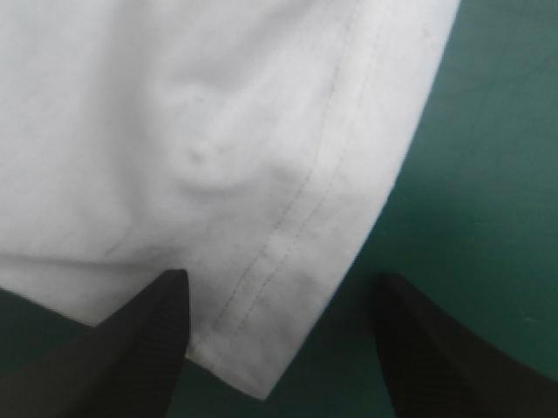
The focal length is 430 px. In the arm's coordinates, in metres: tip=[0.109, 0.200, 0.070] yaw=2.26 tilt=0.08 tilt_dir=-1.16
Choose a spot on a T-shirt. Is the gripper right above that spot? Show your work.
T-shirt: pixel (173, 131)
Spot straight below the gripper: (282, 301)
Offset right in the picture: about -0.026 m
Offset up in the picture: about 0.050 m
Picture right, in the arm's axes = (cos(yaw), sin(yaw)) = (cos(2.26), sin(2.26)) = (-0.636, 0.772)
Picture up, in the arm's axes = (-sin(yaw), cos(yaw)) = (-0.772, -0.636)
Move = offset right * picture right + offset up * picture up = -0.026 * (-0.636, 0.772) + 0.050 * (-0.772, -0.636) = (-0.022, -0.052) m
Target = tip + move = (0.109, 0.200) + (-0.022, -0.052) = (0.087, 0.148) m
Distance to move = sqrt((-0.022)^2 + (-0.052)^2) = 0.056 m
Lined up (within 0.02 m)? 0.056 >= 0.02, so no
